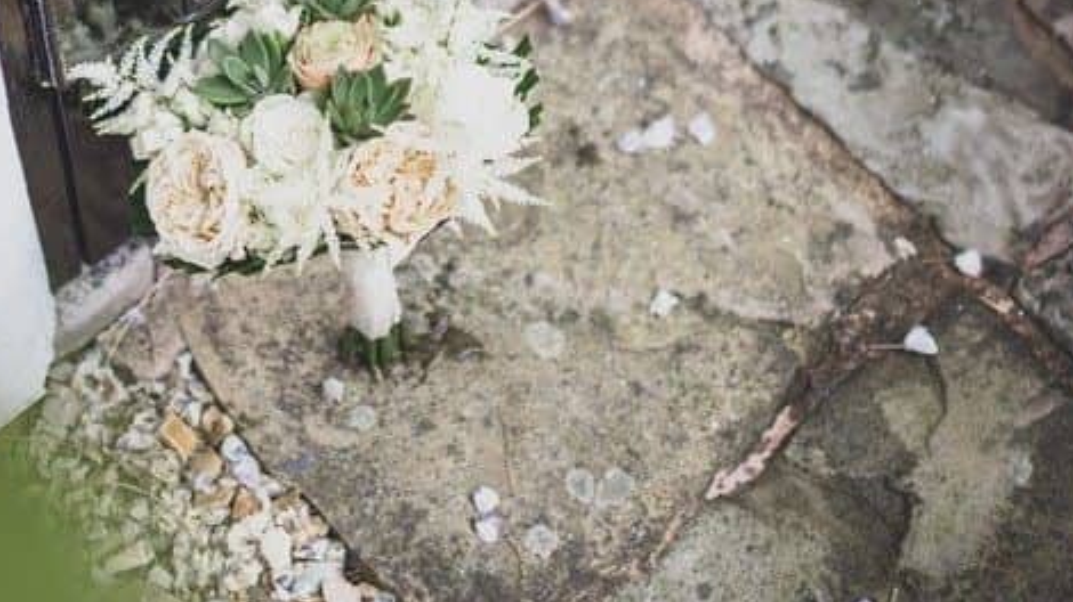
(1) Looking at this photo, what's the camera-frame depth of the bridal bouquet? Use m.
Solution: 1.7 m
